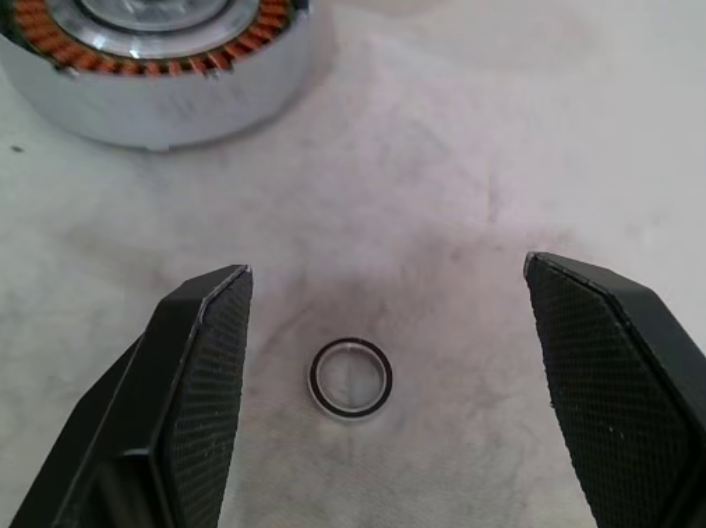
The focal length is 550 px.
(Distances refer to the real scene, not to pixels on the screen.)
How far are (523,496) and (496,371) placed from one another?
1.10 inches

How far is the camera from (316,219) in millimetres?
148

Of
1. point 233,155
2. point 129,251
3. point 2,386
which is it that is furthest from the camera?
point 233,155

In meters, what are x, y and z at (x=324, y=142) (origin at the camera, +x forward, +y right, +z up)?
(0.162, -0.009, 0.036)

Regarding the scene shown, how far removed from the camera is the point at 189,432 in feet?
0.221

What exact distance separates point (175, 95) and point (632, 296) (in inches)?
4.27

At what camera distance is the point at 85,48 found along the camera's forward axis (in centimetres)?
14.0

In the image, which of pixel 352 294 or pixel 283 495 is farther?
pixel 352 294

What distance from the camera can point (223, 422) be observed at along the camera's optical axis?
8.4 cm

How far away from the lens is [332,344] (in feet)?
0.426

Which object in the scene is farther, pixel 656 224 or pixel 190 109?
pixel 656 224

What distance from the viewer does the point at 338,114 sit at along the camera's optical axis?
6.63 inches

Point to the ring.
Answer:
[350, 378]

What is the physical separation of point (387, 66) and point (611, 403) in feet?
0.455

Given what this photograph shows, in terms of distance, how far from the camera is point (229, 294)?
0.090 meters

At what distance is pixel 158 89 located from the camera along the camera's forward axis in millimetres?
129

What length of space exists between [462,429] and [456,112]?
3.92 inches

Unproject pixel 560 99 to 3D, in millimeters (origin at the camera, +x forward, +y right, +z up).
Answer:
(185, 70, 56)
